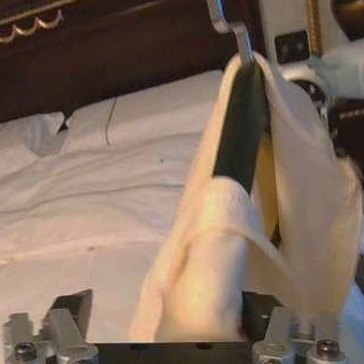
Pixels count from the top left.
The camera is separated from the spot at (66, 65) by 202cm.
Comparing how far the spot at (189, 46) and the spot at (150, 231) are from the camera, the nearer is the spot at (150, 231).
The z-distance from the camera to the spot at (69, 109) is 213cm.
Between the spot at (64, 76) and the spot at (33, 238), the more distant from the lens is the spot at (64, 76).
